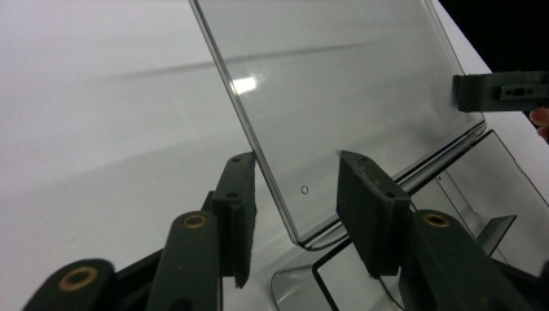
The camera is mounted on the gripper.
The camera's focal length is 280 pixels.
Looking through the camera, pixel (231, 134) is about 15.3 centimetres away.
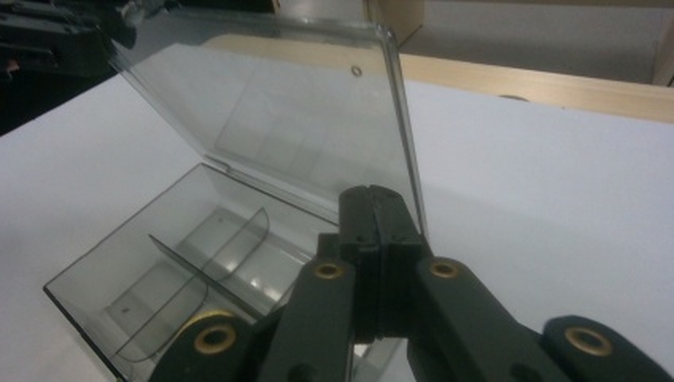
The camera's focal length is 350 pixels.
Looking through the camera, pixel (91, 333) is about 18.3 centimetres away.
